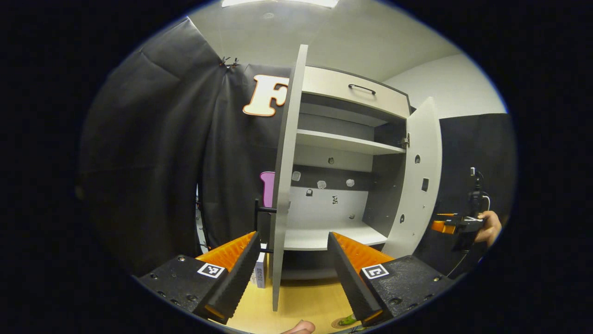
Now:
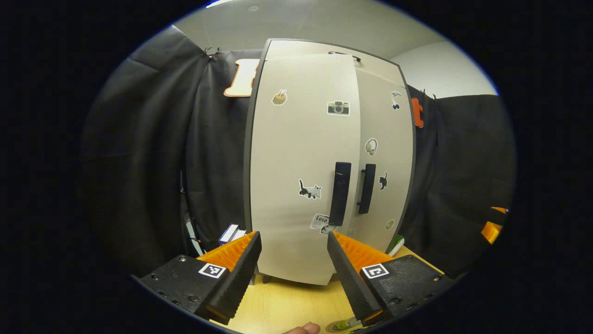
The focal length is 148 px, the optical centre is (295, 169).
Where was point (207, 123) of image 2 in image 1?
[225, 138]
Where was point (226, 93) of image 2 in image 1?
[245, 110]
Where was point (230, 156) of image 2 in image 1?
[246, 171]
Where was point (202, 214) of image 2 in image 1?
[215, 223]
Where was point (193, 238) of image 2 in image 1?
[203, 245]
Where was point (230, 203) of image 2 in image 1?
[243, 214]
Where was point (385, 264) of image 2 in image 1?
on the gripper
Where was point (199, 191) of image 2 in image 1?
[215, 202]
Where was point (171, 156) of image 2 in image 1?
[190, 168]
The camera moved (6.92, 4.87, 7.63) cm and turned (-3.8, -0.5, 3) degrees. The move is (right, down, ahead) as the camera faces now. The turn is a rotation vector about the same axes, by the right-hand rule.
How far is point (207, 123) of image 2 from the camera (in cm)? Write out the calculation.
In image 1: (225, 138)
Lens distortion: too large to triangulate
Depth by eye ≈ 61.0 cm
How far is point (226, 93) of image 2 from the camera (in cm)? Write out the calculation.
In image 1: (245, 110)
Lens distortion: too large to triangulate
Depth by eye ≈ 59.2 cm
